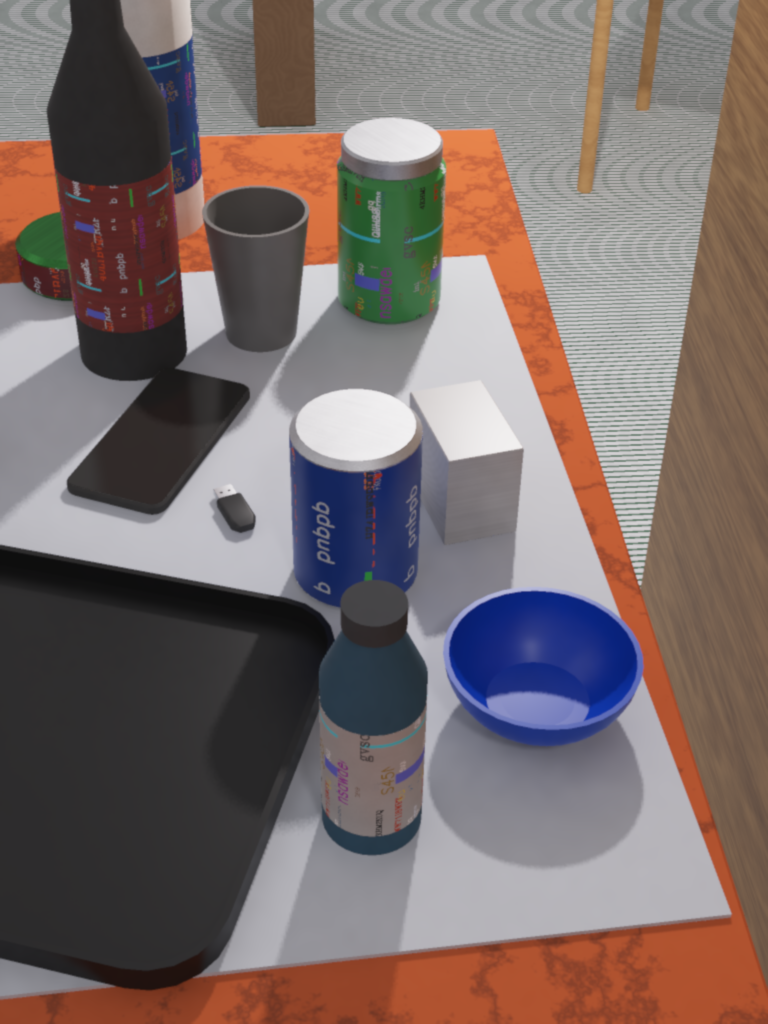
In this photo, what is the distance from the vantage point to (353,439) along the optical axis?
0.81 m

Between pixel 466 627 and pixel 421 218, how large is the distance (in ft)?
1.17

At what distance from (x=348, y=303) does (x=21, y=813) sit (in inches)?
19.39

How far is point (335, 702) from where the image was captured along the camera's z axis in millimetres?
671

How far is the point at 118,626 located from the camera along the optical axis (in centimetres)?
84.7

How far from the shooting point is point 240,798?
2.471 feet

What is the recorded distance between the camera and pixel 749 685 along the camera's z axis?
1.37 m

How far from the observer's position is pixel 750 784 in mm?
1379

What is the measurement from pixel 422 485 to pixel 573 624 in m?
0.16

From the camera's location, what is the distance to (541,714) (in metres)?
0.80

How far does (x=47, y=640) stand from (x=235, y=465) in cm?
19.0

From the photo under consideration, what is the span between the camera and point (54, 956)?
2.199 ft

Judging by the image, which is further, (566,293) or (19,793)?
(566,293)

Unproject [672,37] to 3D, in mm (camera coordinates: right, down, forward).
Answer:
(630, -1037, 3253)

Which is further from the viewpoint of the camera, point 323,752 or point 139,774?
point 139,774

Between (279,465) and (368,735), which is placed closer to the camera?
(368,735)

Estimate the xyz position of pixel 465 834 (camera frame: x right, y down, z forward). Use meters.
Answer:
(0.041, 0.161, 0.741)

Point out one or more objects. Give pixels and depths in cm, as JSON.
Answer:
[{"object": "bowl", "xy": [542, 665], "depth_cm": 82.7}, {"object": "plug", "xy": [234, 509], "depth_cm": 92.0}]
